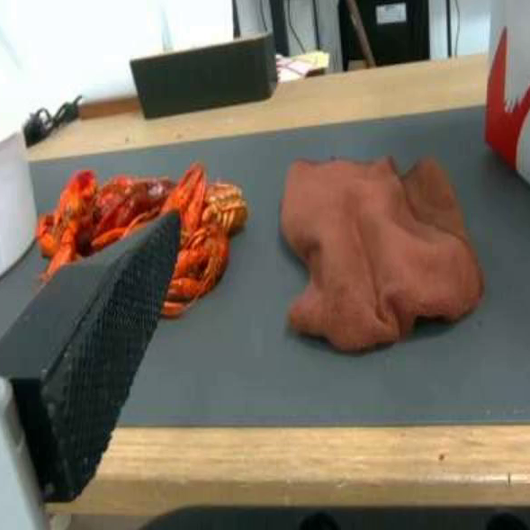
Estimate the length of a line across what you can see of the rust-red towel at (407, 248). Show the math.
Real size ≈ 12.5 cm
Edges: (299, 259), (472, 243)
Size in pixels = sqrt((472 - 299)^2 + (259 - 243)^2) = 174 px
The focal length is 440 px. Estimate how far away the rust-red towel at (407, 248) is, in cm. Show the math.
Distance = focal length * real size / size in pixels = 440 * 12.5 / 174 = 31.6 cm
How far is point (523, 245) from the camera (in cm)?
31.8
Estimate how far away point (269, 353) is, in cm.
27.2
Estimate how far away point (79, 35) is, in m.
0.83
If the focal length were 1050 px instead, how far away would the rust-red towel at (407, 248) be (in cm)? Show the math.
Distance = focal length * real size / size in pixels = 1050 * 12.5 / 174 = 75.4 cm
